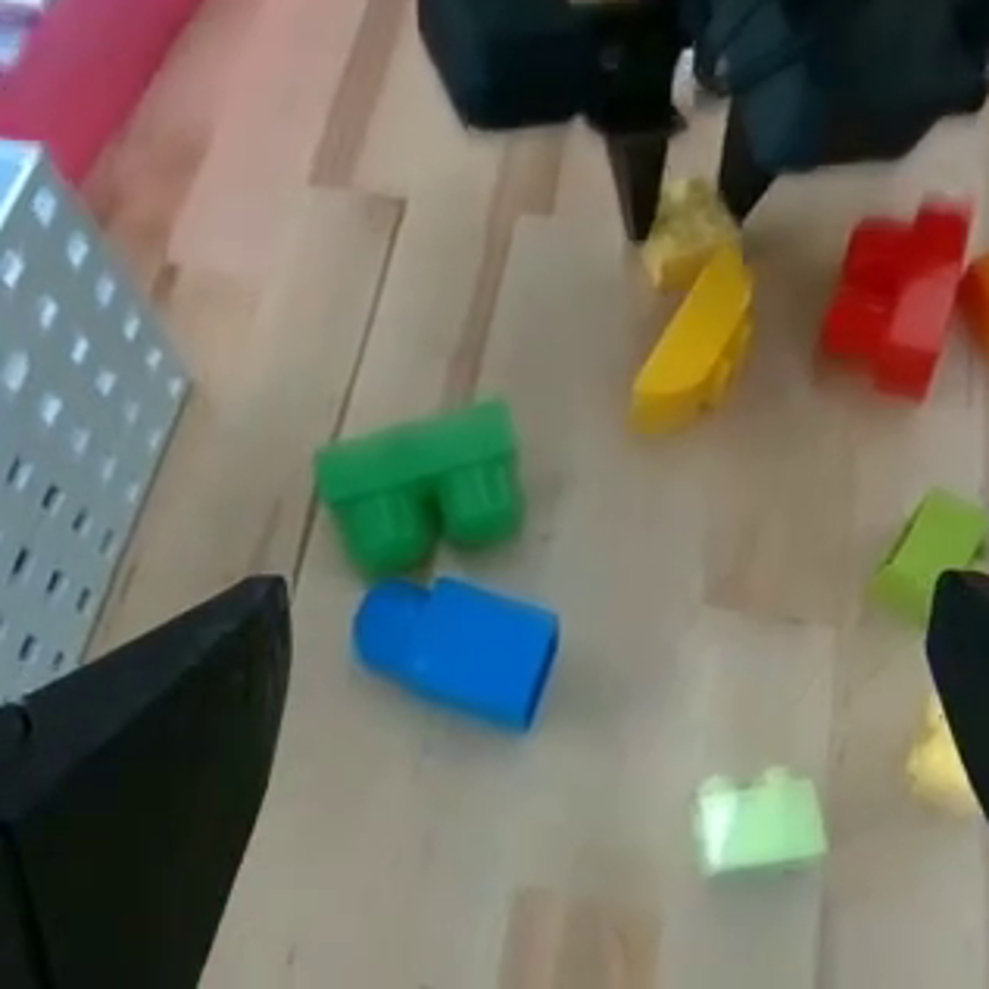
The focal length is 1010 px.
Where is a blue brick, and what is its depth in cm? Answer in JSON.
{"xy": [460, 641], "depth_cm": 29.2}
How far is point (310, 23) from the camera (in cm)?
44.1
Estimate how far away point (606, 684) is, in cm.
31.7
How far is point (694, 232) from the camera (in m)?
0.366
